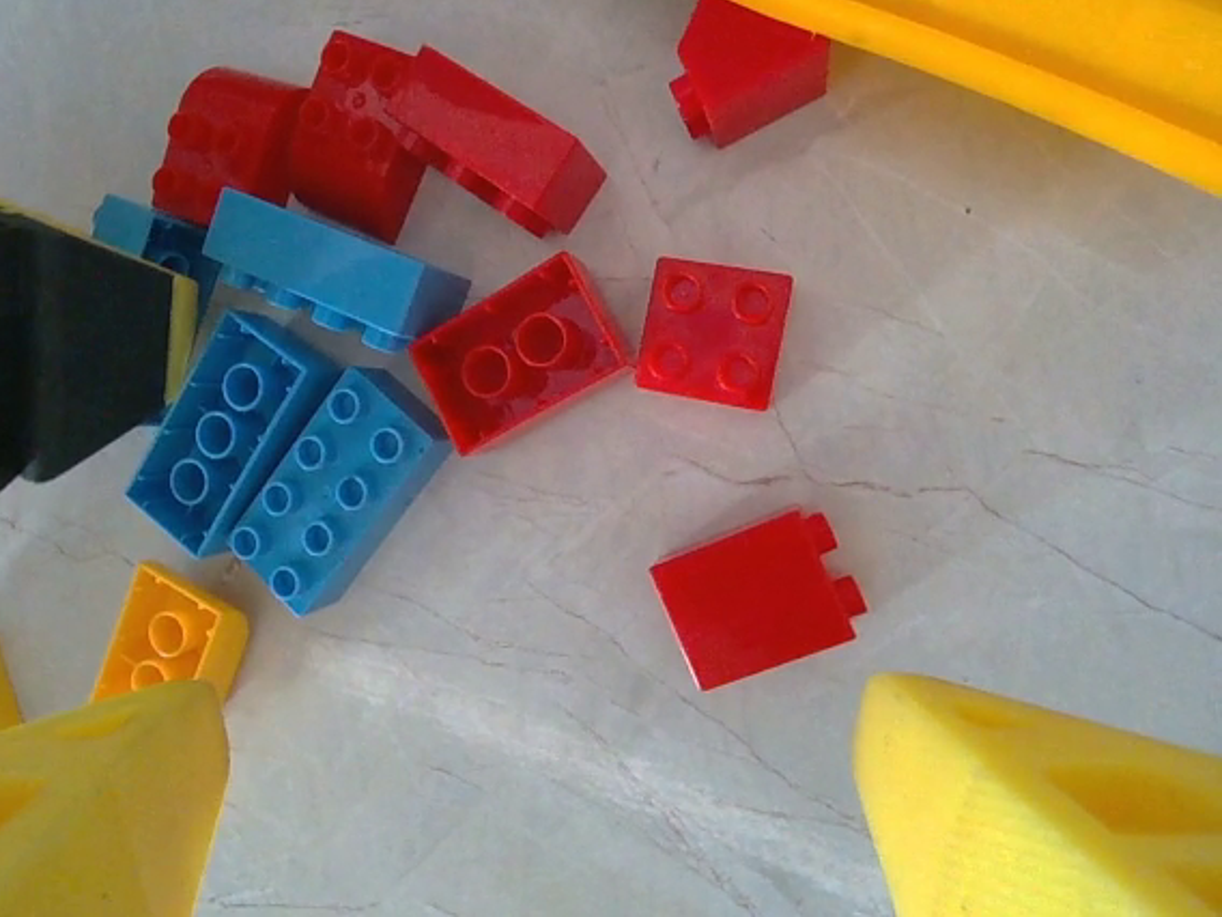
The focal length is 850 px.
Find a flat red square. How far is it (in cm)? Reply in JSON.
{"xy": [754, 595], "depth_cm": 19.6}
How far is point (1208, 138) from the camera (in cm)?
14.9
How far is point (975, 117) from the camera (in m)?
0.196
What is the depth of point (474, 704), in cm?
23.4
